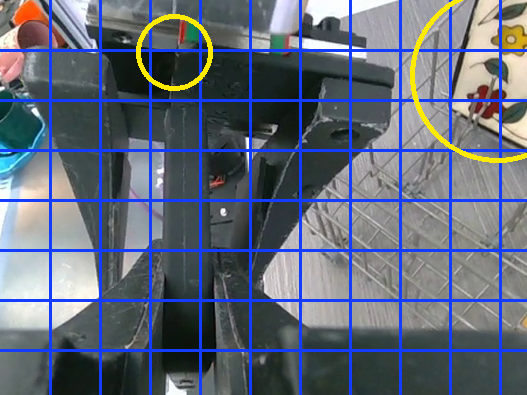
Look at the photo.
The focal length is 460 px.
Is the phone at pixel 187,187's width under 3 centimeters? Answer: Yes.
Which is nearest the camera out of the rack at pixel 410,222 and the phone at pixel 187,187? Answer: The phone.
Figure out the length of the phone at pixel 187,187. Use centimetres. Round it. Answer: Approx. 7 centimeters.
